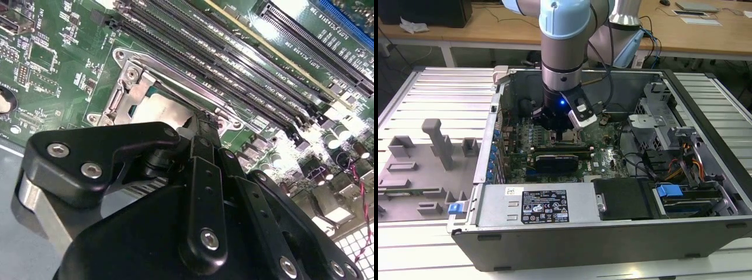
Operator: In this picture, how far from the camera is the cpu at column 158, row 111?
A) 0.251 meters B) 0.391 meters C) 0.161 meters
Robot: C
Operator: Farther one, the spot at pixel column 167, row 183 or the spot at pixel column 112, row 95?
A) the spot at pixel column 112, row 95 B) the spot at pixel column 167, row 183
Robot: A
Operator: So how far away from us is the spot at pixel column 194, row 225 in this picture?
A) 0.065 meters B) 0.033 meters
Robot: A
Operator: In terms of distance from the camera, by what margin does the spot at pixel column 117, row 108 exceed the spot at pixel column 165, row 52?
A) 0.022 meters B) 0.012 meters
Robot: A
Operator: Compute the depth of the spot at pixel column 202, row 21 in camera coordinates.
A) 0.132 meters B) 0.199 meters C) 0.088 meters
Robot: A
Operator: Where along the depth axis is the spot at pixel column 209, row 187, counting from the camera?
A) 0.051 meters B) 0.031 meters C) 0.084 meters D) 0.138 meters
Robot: C
